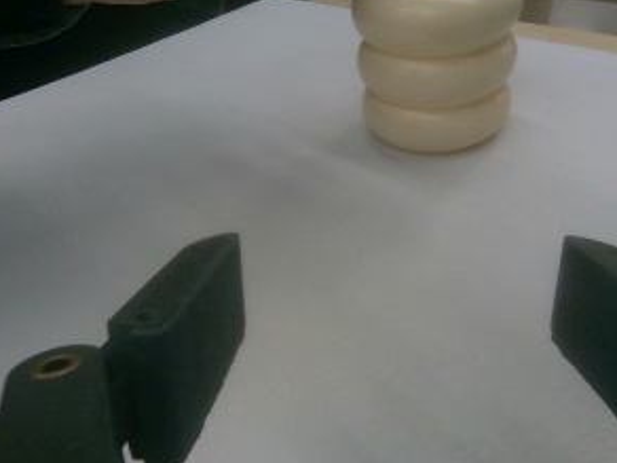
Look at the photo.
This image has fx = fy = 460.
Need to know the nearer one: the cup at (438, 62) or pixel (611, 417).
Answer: pixel (611, 417)
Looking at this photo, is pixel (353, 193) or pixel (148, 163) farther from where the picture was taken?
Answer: pixel (148, 163)
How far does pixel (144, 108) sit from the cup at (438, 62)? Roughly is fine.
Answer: about 27 cm
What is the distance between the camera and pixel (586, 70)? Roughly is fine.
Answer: about 37 cm
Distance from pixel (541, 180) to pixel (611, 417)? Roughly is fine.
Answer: about 15 cm
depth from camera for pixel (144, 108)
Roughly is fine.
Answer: about 43 cm
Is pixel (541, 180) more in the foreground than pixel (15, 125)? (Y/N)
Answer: Y
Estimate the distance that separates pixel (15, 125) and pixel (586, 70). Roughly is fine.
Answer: about 50 cm
